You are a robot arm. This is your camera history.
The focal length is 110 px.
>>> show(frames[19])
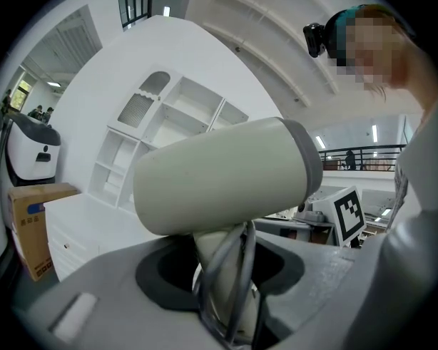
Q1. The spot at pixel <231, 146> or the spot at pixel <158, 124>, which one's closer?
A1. the spot at pixel <231, 146>

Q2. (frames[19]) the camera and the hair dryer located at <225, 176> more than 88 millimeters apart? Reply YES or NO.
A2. NO

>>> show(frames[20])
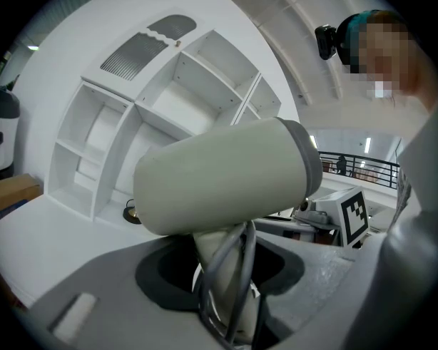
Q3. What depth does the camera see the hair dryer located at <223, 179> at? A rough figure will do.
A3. about 68 millimeters

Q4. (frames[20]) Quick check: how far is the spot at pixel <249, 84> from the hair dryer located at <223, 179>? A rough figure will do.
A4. about 778 millimeters

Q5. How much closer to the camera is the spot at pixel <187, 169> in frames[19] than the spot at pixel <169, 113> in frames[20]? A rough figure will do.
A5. 484 millimeters

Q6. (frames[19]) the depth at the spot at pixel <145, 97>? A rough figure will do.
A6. about 591 millimeters

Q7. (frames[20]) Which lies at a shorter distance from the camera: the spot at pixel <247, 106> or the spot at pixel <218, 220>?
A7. the spot at pixel <218, 220>

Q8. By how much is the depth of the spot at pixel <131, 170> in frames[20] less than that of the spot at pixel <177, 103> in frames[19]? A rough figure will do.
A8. 384 millimeters

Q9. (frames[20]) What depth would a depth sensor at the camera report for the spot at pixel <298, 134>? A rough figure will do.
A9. about 71 millimeters

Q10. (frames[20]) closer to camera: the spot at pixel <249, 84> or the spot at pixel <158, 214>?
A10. the spot at pixel <158, 214>

